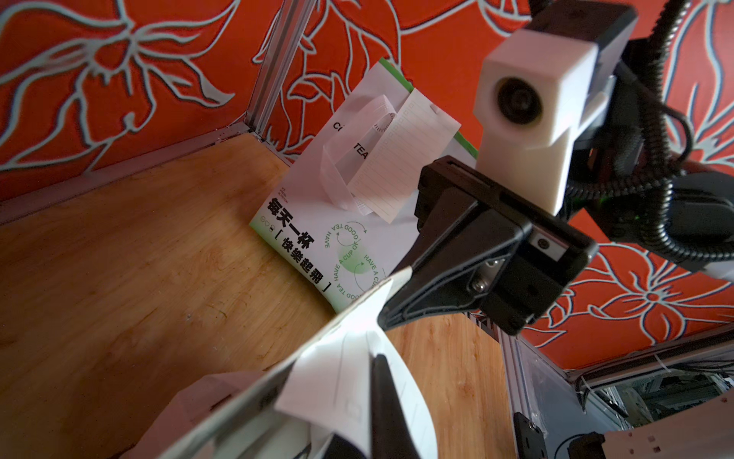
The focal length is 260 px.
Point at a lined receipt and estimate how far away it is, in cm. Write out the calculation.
Pixel: (416, 137)
Endpoints: (368, 205), (437, 107)
Size in pixels = sqrt((437 - 368)^2 + (205 - 107)^2) = 120 px
Physical size: about 13.8 cm
Depth = focal length * physical size / size in pixels = 260 * 13.8 / 120 = 29.9 cm
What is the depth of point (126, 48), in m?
0.27
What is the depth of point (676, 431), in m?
0.29
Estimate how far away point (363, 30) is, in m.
0.45
